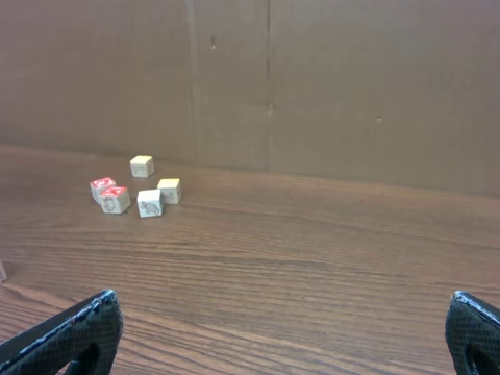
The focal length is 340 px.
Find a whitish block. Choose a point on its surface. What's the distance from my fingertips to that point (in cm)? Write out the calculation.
Where the fingertips would meet: pixel (280, 310), depth ≈ 9.5 cm
Whitish block: pixel (116, 202), depth ≈ 49.1 cm
Forward = object depth - fingertip depth = 49.1 - 9.5 = 39.6 cm
Right of the fingertips ≈ -24.1 cm
Down from the fingertips ≈ -1.1 cm
Total distance = √(forward² + right² + down²) = √(39.6² + (-24.1)² + (-1.1)²) = 46.4 cm
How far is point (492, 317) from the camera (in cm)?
7.6
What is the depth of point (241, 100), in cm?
61.2
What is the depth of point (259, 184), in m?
0.599
